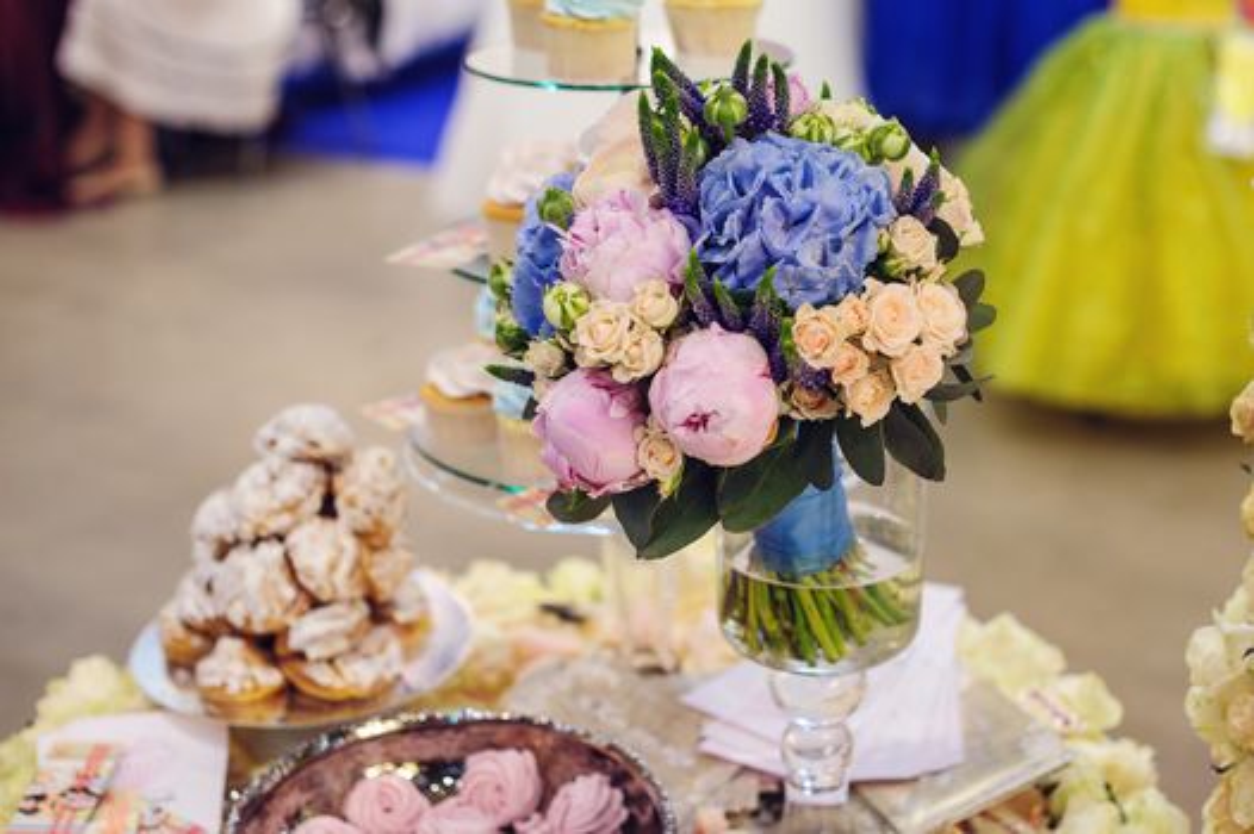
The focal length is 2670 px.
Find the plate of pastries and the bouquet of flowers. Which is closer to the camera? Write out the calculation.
Plate of pastries: at (303, 589), depth ≈ 167.3 cm
Bouquet of flowers: at (740, 303), depth ≈ 137.5 cm
Depths: 137.5 < 167.3
Answer: bouquet of flowers
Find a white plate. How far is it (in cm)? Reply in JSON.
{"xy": [306, 713], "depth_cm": 167.9}
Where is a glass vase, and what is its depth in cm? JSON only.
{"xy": [826, 611], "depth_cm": 150.3}
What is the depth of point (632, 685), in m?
1.739
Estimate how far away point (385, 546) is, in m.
1.709
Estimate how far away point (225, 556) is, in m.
1.697
